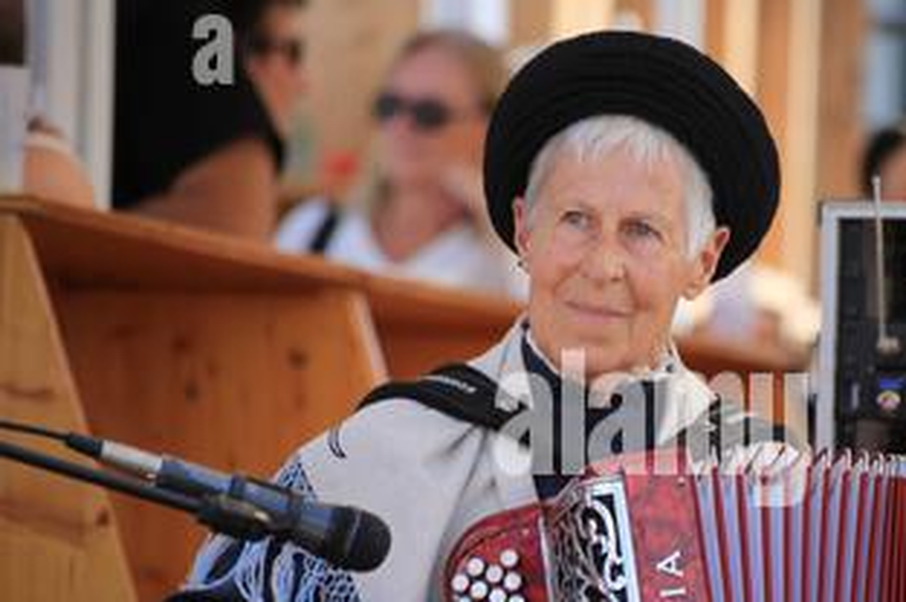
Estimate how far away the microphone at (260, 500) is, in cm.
427.0
